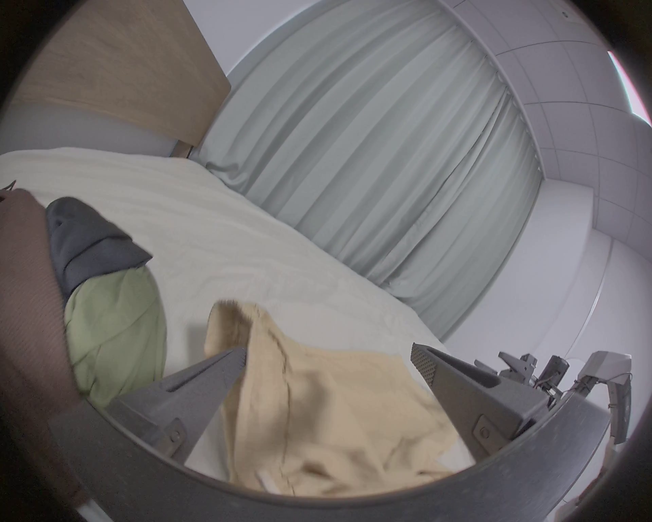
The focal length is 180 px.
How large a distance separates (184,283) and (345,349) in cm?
29.1

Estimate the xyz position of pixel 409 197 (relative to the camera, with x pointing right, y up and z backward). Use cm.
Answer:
(56.4, 43.2, -108.0)

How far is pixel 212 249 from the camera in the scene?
11.79 inches

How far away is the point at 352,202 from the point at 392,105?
2.304 ft

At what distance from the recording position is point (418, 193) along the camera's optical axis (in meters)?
1.08

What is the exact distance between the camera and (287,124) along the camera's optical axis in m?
0.81

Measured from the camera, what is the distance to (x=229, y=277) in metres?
0.27

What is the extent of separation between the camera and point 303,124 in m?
0.81

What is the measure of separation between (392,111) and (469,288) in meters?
1.72

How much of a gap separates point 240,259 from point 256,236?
0.613 feet

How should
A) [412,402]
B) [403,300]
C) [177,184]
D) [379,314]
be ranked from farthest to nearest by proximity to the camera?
1. [403,300]
2. [379,314]
3. [177,184]
4. [412,402]

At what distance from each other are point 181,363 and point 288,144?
3.375ft

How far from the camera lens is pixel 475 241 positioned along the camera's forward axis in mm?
1289

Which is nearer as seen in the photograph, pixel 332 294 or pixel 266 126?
pixel 332 294

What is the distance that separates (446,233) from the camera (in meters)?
1.21

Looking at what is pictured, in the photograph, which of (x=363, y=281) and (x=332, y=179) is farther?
(x=363, y=281)

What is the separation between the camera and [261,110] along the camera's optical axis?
71.9cm

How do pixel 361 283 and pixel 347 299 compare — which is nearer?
pixel 347 299

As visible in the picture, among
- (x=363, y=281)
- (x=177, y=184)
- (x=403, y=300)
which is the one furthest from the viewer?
(x=403, y=300)

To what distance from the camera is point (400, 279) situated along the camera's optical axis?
4.300ft

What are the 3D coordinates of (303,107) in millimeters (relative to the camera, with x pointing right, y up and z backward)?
(-124, 851, -776)

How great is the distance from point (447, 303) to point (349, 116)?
177.0 centimetres

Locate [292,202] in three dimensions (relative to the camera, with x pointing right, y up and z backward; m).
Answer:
(-0.192, 0.340, -0.976)
